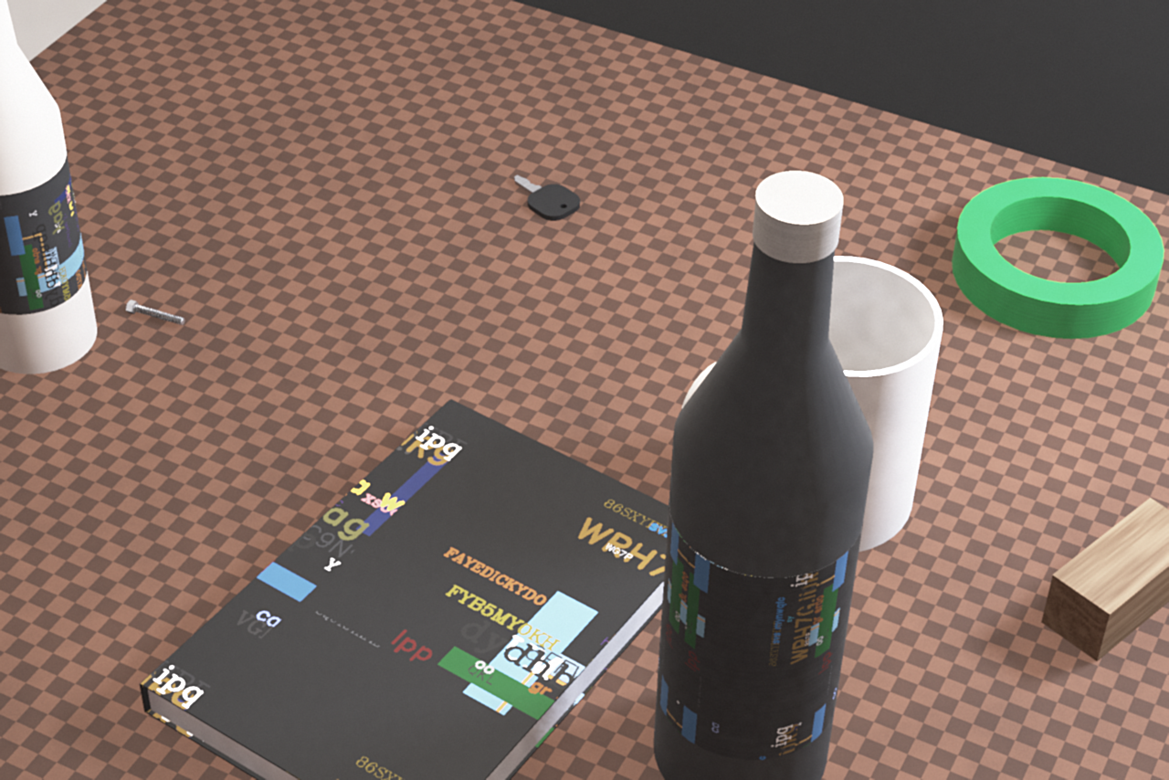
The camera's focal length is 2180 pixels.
- extra depth of the key near [550, 199] over the book near [426, 616]: 25.6 cm
- nearer of the bolt near [154, 313] and the block near [1112, 583]: The block
- depth at the point at [1035, 659]: 99.2 cm
